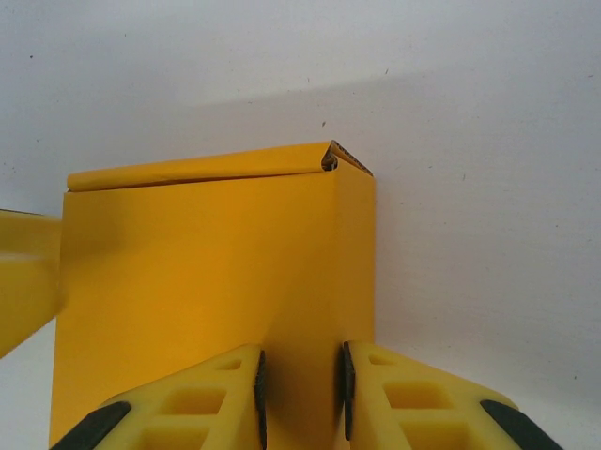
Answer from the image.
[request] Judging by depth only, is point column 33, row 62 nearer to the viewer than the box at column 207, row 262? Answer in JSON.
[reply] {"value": false}
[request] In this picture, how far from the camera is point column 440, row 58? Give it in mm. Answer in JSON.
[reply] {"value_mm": 116}
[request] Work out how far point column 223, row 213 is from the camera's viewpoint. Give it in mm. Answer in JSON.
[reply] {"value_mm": 93}
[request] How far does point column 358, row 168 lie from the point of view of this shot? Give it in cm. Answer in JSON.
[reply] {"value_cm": 10.0}
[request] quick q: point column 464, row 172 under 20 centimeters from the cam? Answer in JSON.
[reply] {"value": true}
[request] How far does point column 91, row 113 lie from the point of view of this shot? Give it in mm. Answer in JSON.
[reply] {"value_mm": 185}
